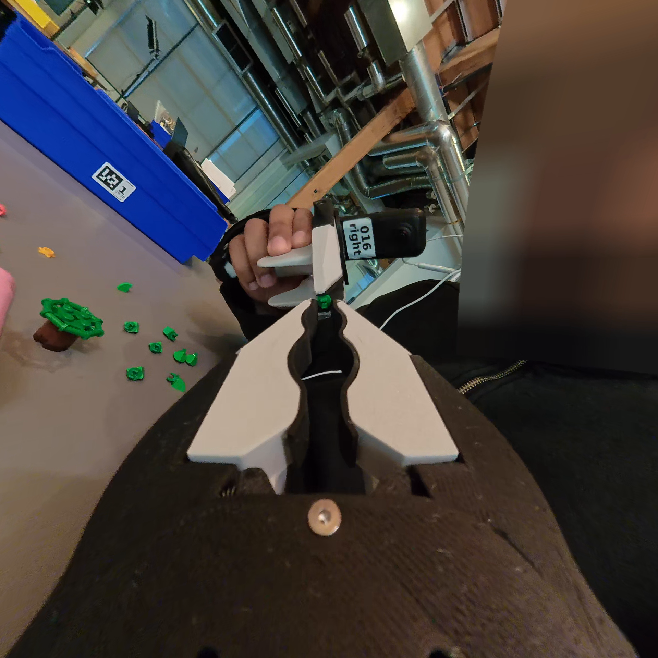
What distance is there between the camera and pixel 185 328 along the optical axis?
11.71 inches

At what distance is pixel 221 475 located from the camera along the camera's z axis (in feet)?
0.198

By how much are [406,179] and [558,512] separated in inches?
152.64

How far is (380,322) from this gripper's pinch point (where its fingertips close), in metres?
0.191

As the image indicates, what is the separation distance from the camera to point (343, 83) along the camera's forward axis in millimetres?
3388

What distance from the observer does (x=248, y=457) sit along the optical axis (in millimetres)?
64

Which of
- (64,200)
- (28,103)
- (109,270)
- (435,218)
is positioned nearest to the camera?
(109,270)

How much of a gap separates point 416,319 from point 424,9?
9.728 ft

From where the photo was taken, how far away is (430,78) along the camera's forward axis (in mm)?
2282

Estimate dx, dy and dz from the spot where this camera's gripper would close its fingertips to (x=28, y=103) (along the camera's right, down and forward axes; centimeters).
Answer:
(-34.3, -24.3, 16.3)

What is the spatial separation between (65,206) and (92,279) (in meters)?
0.129

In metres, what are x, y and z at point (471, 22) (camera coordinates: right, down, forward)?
(1.244, -2.682, 2.418)

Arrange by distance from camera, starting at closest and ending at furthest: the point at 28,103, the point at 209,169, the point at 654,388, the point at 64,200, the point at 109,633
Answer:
the point at 109,633 → the point at 654,388 → the point at 64,200 → the point at 28,103 → the point at 209,169

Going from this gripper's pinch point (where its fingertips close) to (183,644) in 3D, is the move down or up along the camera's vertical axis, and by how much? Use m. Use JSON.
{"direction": "down", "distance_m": 0.057}

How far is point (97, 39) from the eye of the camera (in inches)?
171.53

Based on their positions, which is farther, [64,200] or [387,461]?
[64,200]

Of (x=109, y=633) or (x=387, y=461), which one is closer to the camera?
(x=109, y=633)

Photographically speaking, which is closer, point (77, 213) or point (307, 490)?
point (307, 490)

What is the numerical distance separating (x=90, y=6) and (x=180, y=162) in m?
2.513

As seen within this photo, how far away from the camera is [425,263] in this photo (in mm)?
3450

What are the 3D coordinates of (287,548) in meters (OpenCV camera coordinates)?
(-0.007, 0.037, 0.046)

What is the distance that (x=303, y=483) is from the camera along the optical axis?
0.214 metres

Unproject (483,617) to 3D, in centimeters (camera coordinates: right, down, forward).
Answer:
(2.2, 4.1, 4.0)

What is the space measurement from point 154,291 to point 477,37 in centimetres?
365.6

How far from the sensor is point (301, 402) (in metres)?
0.077

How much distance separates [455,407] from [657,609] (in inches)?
6.71

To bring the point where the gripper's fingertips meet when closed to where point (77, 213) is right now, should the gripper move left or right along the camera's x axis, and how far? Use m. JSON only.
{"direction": "left", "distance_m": 0.270}
